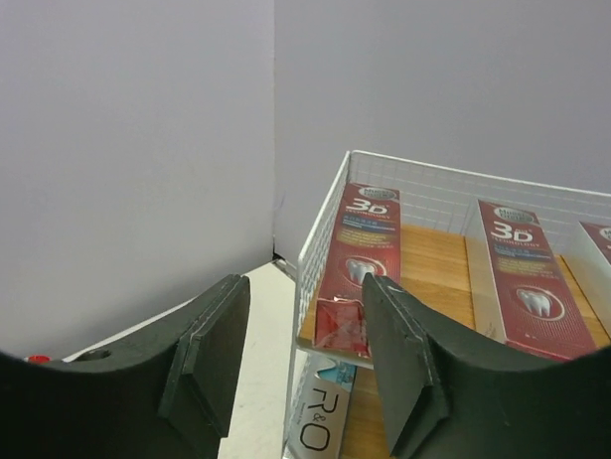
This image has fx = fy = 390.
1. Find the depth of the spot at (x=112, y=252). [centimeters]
Approximately 74.0 cm.
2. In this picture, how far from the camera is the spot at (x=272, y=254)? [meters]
I'd say 1.067 m.
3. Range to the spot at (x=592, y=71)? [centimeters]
It's 41.8 cm away.
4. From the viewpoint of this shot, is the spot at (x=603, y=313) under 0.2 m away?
no
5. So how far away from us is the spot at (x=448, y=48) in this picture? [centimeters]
The depth is 52.4 cm.
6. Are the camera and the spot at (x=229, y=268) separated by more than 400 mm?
yes
